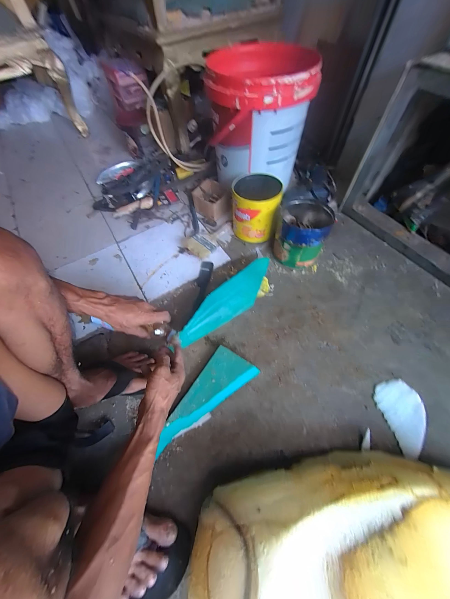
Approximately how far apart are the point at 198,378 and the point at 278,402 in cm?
19.4

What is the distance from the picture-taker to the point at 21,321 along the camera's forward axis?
251 mm

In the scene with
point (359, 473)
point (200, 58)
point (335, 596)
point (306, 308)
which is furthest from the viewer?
point (200, 58)

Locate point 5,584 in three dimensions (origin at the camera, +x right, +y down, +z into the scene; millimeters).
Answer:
(-112, 146, 111)

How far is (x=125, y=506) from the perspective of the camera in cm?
27.2

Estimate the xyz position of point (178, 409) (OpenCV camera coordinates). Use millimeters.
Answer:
(-103, 243, 480)

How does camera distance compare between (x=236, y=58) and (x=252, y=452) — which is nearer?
(x=252, y=452)

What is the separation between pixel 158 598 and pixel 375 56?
4.727 ft

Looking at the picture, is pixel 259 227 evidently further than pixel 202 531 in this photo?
Yes

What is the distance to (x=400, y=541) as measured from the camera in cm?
31.3

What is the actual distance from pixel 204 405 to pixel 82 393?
0.26 meters

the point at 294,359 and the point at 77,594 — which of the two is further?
the point at 294,359

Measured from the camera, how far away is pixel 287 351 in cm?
56.2

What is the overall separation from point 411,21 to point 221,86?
59.8cm

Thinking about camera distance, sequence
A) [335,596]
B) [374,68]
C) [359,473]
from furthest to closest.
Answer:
[374,68] > [359,473] > [335,596]

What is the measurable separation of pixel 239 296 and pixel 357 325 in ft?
1.08

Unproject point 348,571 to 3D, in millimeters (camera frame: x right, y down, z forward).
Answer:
(168, 370, 296)

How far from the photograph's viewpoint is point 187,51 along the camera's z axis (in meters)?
0.77

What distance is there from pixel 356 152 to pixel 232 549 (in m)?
1.19

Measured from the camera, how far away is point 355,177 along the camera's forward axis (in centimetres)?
73.9

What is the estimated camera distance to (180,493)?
426mm

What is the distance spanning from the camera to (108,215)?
821 mm

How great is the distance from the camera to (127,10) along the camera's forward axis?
738mm
